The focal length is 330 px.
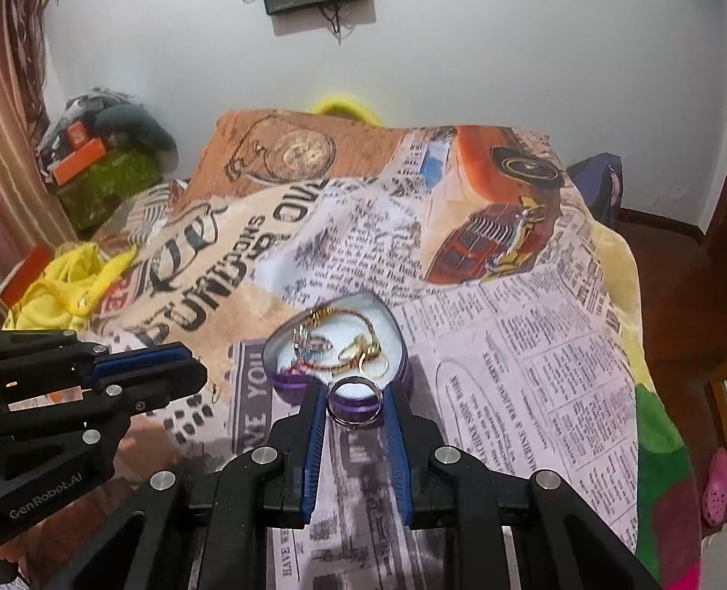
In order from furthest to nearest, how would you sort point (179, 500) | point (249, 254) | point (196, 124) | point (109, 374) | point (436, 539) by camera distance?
point (196, 124)
point (249, 254)
point (436, 539)
point (109, 374)
point (179, 500)

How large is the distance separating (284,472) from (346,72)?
1.436 m

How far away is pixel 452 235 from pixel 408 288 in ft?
0.267

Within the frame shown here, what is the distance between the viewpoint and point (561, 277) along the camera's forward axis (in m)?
0.291

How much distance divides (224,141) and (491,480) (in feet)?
2.425

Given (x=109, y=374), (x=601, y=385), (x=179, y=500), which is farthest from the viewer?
(x=601, y=385)

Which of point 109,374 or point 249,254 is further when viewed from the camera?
point 249,254

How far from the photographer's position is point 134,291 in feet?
1.108

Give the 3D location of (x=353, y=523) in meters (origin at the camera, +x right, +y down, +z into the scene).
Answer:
(-0.004, 0.125, 0.150)

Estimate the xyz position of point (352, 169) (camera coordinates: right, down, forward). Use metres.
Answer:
(-0.017, -0.215, 0.543)

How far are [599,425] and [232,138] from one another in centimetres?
74.6

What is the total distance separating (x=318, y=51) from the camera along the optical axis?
1.083m

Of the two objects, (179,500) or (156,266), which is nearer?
(179,500)

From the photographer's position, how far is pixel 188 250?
1.197ft

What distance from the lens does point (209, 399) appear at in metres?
0.215

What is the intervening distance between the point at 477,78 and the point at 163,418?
1.426 metres

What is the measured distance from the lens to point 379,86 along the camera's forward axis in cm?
116.6

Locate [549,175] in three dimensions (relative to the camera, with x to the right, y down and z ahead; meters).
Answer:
(0.340, -0.222, 0.511)

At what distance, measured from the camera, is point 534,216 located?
39.3 cm

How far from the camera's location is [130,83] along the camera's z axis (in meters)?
1.150

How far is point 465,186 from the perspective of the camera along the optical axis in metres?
0.521

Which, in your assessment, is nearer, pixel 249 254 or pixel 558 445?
pixel 558 445

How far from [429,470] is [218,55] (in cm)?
165.4
